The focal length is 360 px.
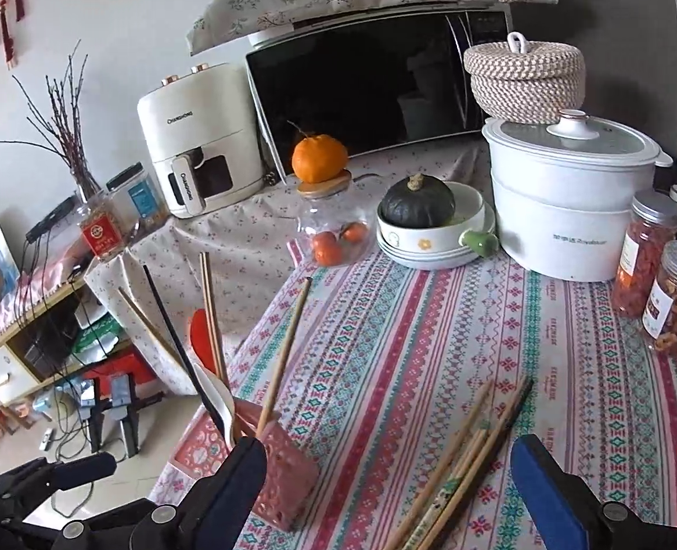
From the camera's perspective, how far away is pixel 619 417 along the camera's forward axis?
231mm

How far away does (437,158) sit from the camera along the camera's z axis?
65.1 centimetres

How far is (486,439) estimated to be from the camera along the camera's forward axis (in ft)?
0.869

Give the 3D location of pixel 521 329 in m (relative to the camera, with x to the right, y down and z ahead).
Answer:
(0.199, 0.055, 0.353)

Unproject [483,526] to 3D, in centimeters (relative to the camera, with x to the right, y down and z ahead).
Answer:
(10.6, 18.8, 20.5)

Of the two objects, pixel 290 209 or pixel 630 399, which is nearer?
pixel 630 399

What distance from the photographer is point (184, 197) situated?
60.6cm

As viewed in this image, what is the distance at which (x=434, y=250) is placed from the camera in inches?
17.30

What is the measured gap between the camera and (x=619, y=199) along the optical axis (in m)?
0.286

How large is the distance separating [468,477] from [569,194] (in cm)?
29.6

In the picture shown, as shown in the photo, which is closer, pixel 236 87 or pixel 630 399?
pixel 630 399

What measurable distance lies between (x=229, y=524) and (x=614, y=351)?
38.3 centimetres

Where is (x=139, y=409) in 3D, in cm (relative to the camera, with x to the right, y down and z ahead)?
(-54.2, 31.9, 79.5)

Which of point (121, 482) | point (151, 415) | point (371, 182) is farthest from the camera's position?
point (151, 415)

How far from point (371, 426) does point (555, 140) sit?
1.234 ft

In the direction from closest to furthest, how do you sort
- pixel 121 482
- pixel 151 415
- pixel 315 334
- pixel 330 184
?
pixel 315 334
pixel 330 184
pixel 121 482
pixel 151 415

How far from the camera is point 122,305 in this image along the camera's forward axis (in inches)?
29.11

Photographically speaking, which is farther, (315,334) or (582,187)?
(315,334)

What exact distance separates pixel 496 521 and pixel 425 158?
61.0 centimetres

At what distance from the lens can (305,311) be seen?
485 mm

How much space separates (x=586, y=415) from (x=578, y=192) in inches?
8.85

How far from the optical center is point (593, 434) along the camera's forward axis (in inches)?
9.05

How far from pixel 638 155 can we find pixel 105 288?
97.4 cm
